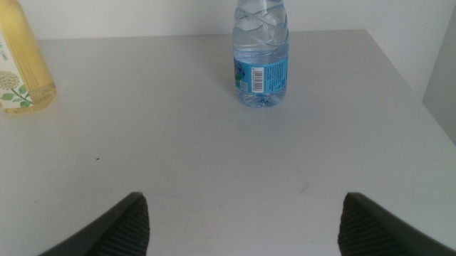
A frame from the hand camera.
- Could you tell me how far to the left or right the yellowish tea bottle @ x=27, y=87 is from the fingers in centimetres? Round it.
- 26 cm left
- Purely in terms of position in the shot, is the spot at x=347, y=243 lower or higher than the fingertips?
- lower
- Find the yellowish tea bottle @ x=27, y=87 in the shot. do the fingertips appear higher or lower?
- lower
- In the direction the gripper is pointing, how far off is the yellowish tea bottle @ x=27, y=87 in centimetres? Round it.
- 30 cm
